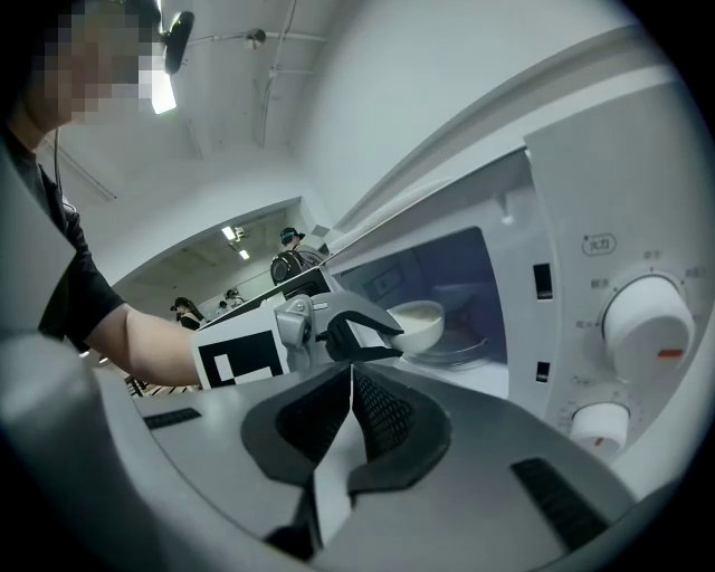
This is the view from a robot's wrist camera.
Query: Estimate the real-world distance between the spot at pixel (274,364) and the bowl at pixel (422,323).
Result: Straight line: 16.4 centimeters.
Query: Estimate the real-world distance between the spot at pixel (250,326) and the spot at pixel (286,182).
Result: Straight line: 275.5 centimeters.
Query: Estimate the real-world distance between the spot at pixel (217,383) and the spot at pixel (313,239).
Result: Straight line: 359.0 centimeters.
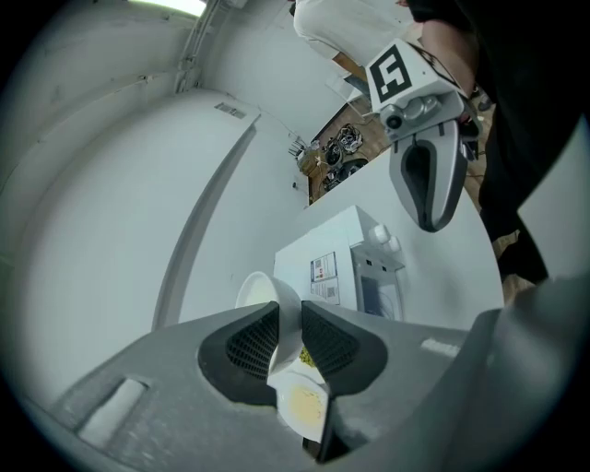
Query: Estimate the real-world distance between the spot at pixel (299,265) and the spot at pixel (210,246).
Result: Straight line: 114.9 centimeters.
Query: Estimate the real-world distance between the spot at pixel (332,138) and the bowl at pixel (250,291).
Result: Straight line: 290.8 centimeters.
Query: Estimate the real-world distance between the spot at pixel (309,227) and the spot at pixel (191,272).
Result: Straight line: 103.4 centimeters.
